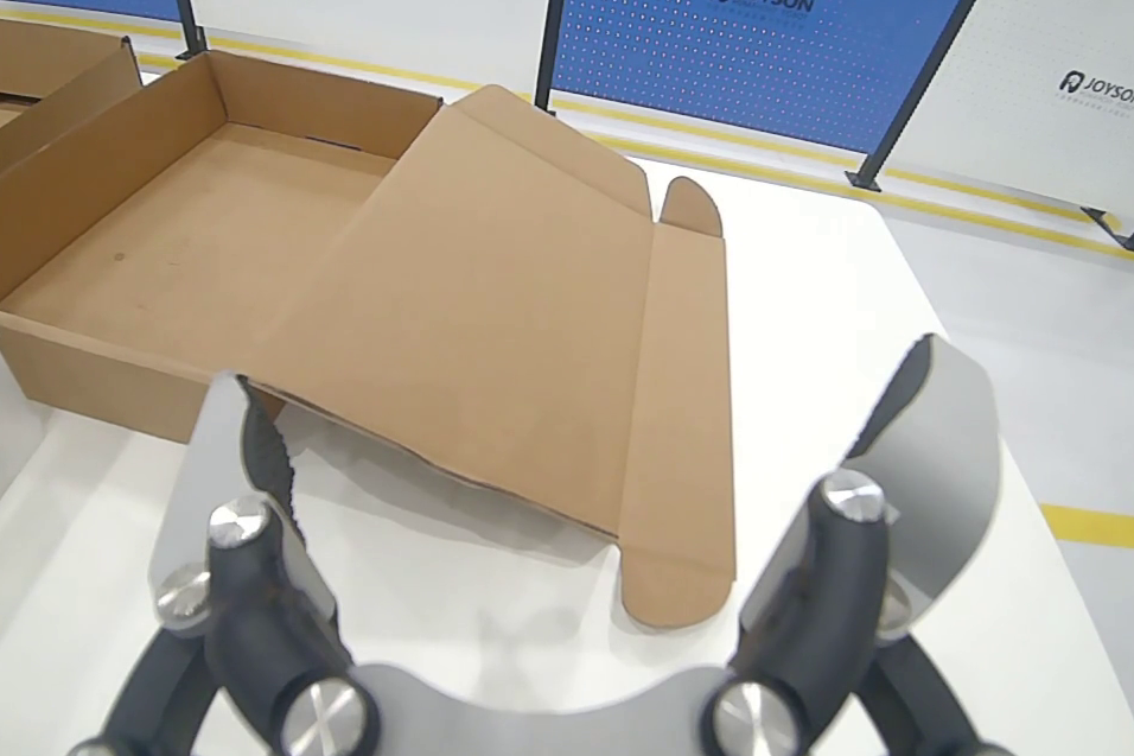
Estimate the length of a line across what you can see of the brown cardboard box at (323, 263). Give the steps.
True span ≈ 48.4 cm
Edges: (33, 156), (730, 414)
Span in pixels = sqrt((730 - 33)^2 + (414 - 156)^2) = 743 px
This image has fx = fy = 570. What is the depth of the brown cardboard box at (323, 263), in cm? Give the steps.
Distance from the camera = focal length * true span / span in pixels = 570 * 48.4 / 743 = 37.1 cm
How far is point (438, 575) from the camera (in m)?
0.28
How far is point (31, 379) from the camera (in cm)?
28.7
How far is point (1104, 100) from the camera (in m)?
2.14
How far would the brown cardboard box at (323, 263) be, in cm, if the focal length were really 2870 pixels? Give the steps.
Distance from the camera = focal length * true span / span in pixels = 2870 * 48.4 / 743 = 187.0 cm
